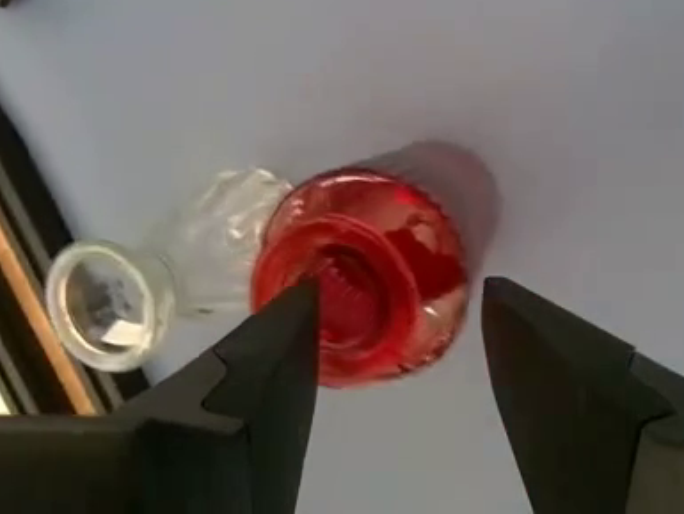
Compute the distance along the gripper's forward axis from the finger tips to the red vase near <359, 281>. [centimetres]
About 1.6 cm.

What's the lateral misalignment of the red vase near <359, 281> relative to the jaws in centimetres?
For the red vase near <359, 281>: 0.7 cm to the left.

